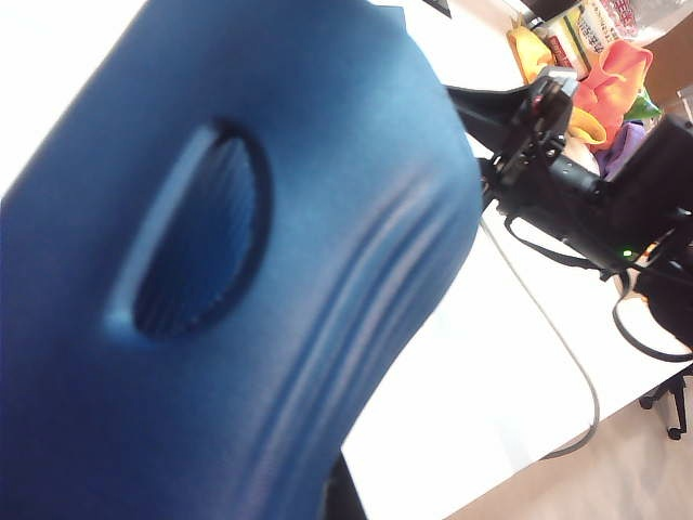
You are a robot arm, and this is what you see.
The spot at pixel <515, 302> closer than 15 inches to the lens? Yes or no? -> No.
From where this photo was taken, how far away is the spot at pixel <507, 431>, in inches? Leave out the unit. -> 18.8
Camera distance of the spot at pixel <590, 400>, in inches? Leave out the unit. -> 24.7
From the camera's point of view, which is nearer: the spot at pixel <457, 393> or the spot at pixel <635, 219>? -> spot at pixel <635, 219>
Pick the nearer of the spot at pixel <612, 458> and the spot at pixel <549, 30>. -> spot at pixel <549, 30>
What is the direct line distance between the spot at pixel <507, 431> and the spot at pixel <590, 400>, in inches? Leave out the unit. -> 8.4
